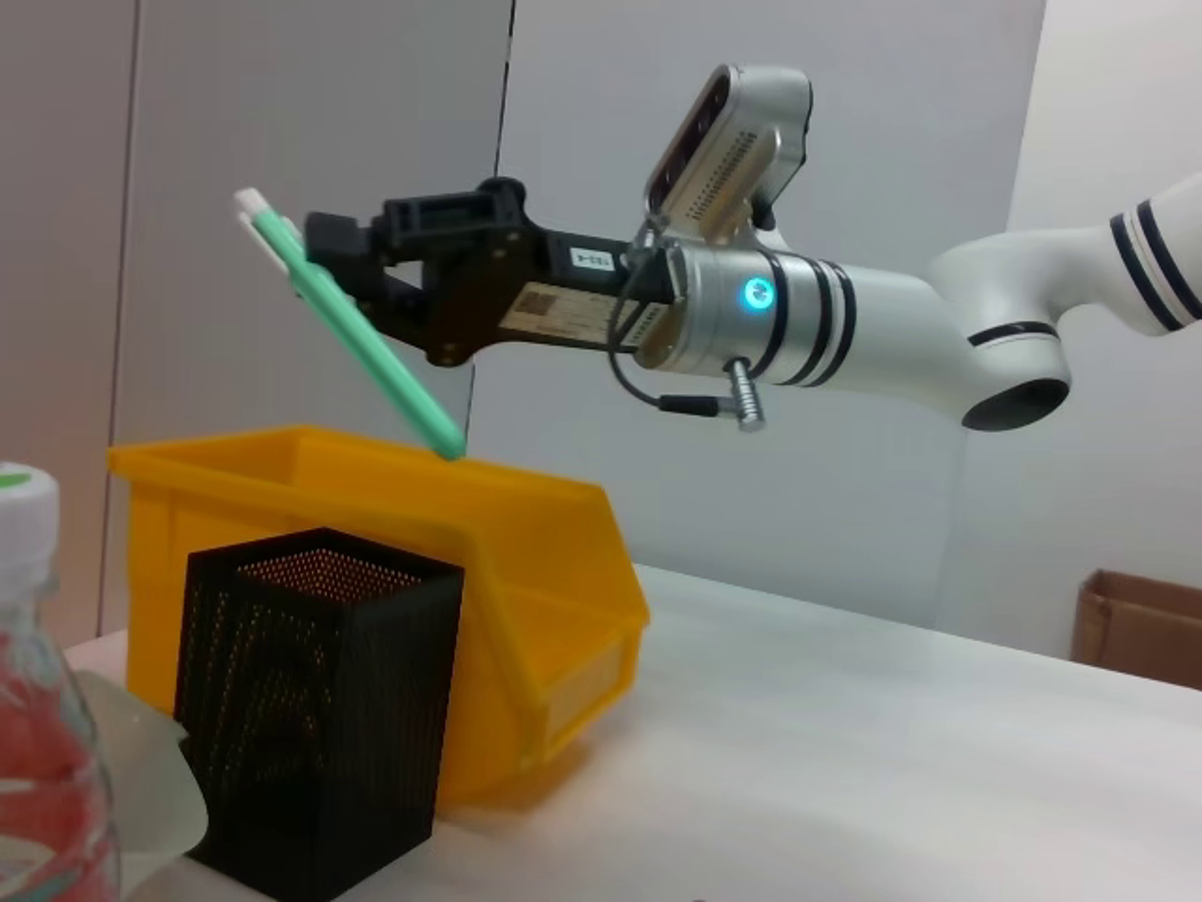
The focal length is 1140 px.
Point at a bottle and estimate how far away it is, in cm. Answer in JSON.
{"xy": [57, 803], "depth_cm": 19.5}
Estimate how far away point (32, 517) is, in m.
0.19
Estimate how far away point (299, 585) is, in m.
0.45
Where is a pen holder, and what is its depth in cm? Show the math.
Pixel: (320, 634)
Edge pixels: (174, 702), (442, 729)
Size in pixels = √((442 - 174)² + (729 - 702)²) = 269 px
Actual size ≈ 9.6 cm
Distance = focal length · actual size / size in pixels = 1140 · 9.6 / 269 = 40.7 cm
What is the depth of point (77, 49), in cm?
53.5
